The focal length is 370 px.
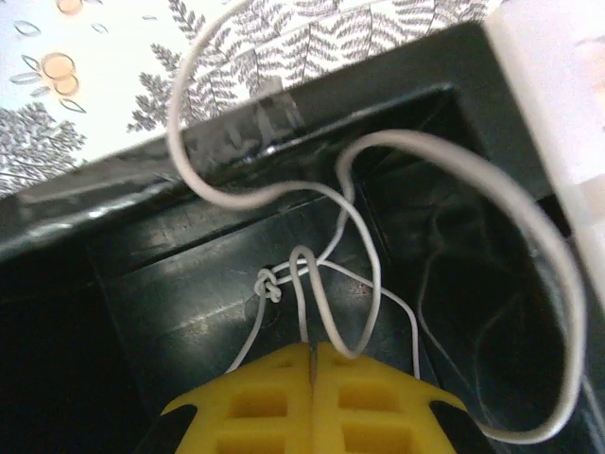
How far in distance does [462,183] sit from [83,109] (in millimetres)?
132

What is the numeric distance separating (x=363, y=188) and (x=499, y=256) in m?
0.068

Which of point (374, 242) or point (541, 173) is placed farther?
point (374, 242)

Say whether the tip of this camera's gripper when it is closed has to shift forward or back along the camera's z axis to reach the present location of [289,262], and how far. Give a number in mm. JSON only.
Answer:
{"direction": "forward", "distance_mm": 33}

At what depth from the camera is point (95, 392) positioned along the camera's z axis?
0.100 m

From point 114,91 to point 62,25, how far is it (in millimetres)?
31

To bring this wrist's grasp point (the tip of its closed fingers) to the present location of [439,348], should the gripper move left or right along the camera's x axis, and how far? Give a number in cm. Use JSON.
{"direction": "right", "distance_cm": 4.0}

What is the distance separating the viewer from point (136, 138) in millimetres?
132

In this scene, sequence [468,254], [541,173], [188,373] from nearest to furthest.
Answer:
1. [541,173]
2. [468,254]
3. [188,373]

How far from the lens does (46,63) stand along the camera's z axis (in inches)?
5.23

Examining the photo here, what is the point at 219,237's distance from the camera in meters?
0.128

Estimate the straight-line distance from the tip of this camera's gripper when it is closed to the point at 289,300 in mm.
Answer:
36

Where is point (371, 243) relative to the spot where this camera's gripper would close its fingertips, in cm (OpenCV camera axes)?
(1.9, -2.9, 2.5)

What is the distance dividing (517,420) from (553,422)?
0.76 inches

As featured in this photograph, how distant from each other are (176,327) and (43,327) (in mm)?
43

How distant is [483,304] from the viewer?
78 mm

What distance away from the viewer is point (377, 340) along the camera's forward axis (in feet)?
0.424

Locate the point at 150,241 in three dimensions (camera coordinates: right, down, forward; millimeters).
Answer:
(-53, 5, 126)

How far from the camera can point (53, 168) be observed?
13.1 cm

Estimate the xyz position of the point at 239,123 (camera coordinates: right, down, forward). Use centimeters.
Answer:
(-1.0, -1.6, 5.6)

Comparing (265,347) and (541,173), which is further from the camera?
(265,347)

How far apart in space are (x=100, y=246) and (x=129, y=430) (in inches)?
2.28

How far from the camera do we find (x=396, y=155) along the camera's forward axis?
0.290 feet

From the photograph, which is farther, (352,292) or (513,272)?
(352,292)

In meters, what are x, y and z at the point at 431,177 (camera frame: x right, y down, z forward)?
(0.027, -0.011, 0.080)

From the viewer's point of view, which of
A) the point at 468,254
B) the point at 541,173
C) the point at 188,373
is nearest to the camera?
the point at 541,173

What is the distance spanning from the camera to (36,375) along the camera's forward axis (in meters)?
0.081
